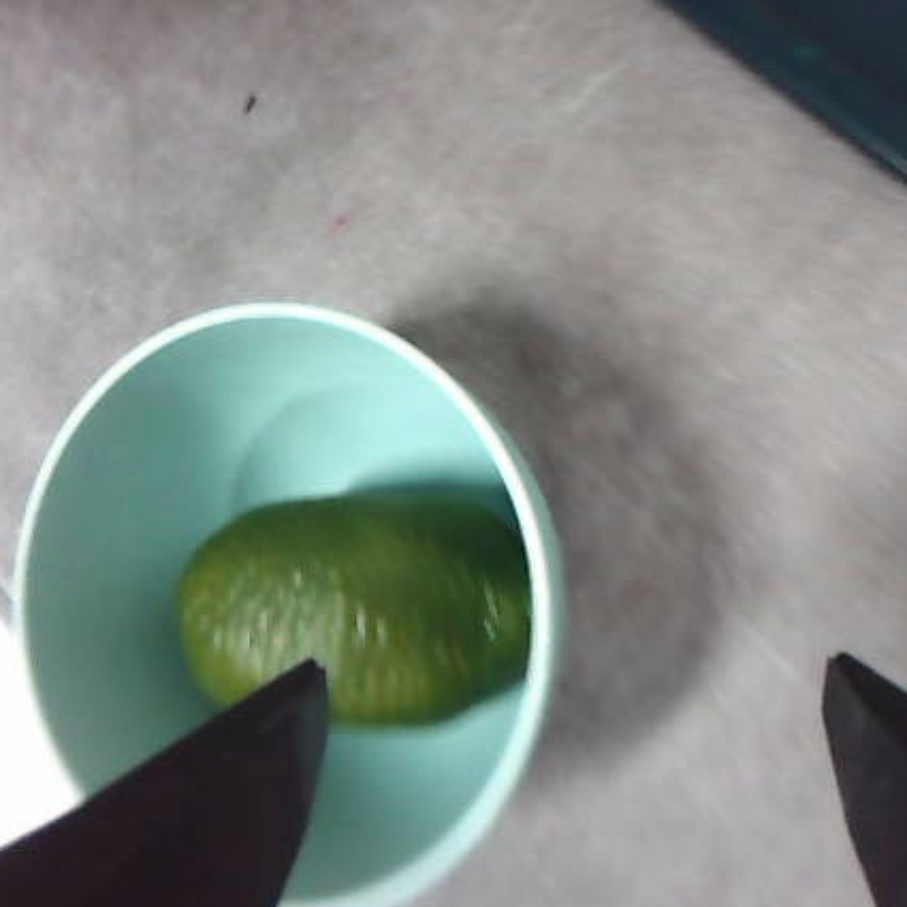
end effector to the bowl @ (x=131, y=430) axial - 9.8 cm
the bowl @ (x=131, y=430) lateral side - Left
